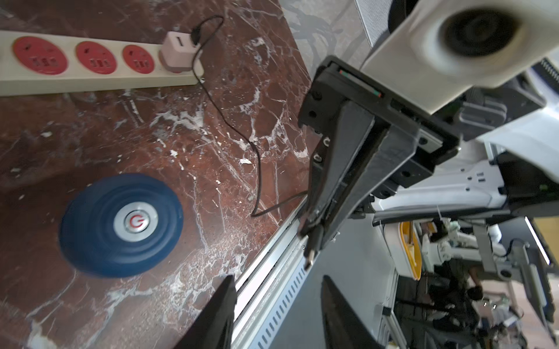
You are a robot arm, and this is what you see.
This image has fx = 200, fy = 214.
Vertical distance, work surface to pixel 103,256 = 11.1 cm
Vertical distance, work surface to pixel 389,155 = 28.1 cm
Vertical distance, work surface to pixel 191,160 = 0.0 cm
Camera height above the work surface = 31.2 cm
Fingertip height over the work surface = 23.6 cm
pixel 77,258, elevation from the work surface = 10.2 cm
